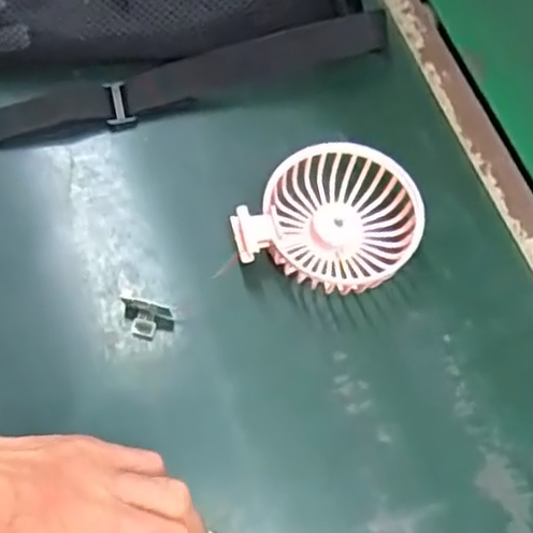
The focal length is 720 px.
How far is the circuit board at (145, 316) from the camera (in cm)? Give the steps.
Edge pixels: (124, 318), (174, 318)
Actual size ~ 2.9 cm
Apparent size = 174 - 124 = 50 px
Depth = focal length * actual size / apparent size = 720 * 2.9 / 50 = 41.8 cm
